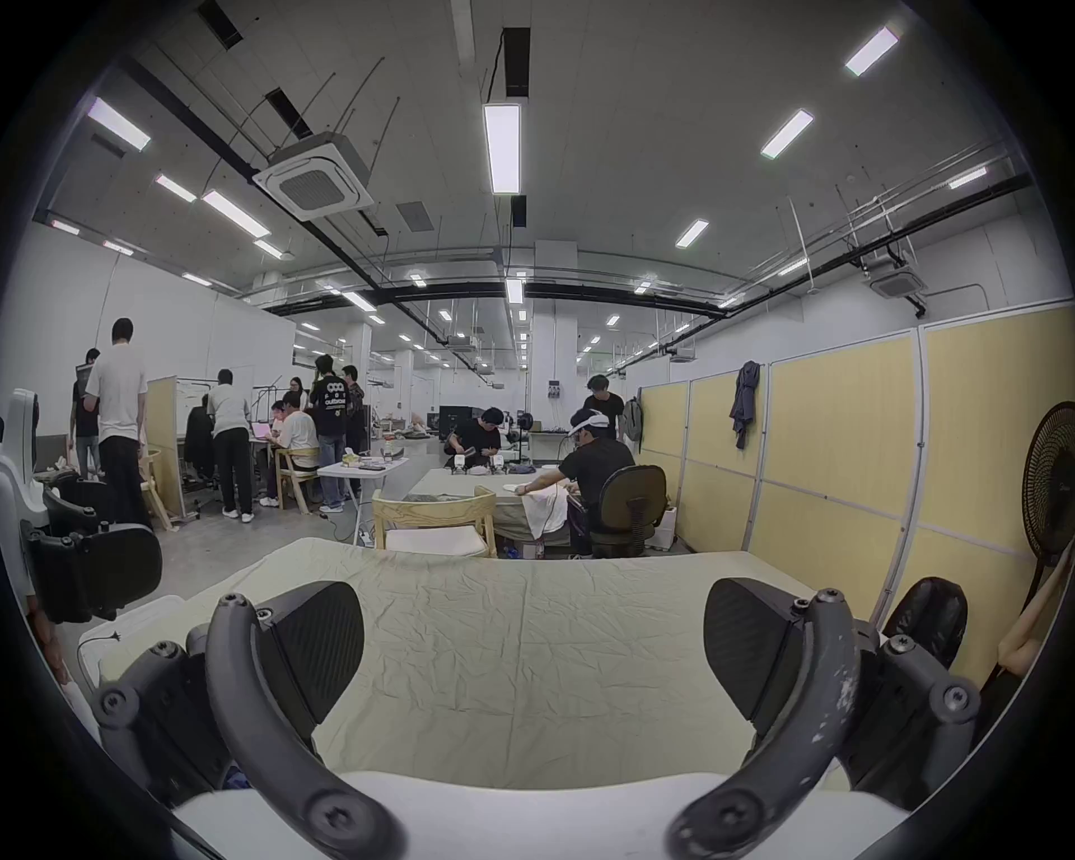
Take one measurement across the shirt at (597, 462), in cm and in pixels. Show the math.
Actual size: about 34.5 cm
Opposite edges: (578, 484), (617, 441)
Size in the image = sqrt((617 - 578)^2 + (484 - 441)^2) = 58 px
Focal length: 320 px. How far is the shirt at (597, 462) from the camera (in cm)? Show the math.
Distance = focal length * actual size / size in the image = 320 * 34.5 / 58 = 190.3 cm
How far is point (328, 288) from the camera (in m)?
5.68
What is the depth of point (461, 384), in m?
7.73
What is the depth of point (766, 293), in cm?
517.4
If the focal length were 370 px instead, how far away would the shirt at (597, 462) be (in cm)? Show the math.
Distance = focal length * actual size / size in the image = 370 * 34.5 / 58 = 220.1 cm
